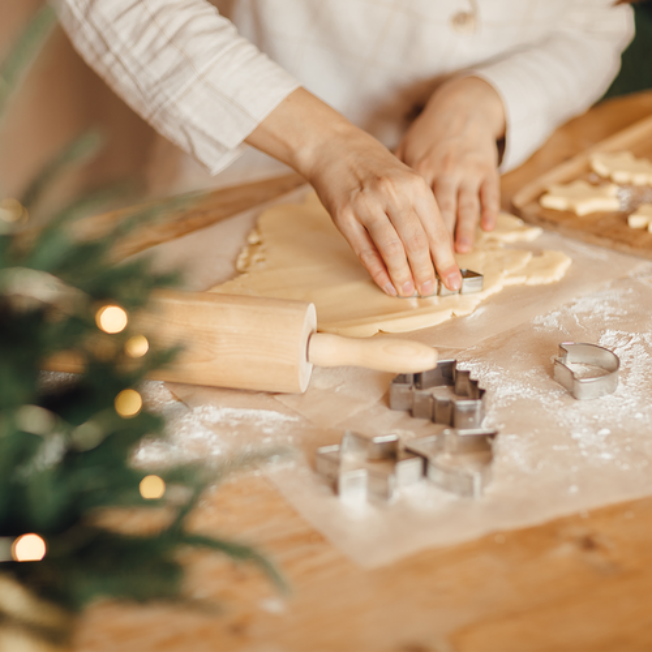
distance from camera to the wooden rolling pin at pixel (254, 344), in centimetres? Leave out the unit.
69.9
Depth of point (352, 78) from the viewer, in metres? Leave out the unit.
1.080
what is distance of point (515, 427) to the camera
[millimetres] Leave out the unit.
695
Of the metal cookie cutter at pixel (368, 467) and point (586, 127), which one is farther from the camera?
point (586, 127)
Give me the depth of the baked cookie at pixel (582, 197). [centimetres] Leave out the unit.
99.0
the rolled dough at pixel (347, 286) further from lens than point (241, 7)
no
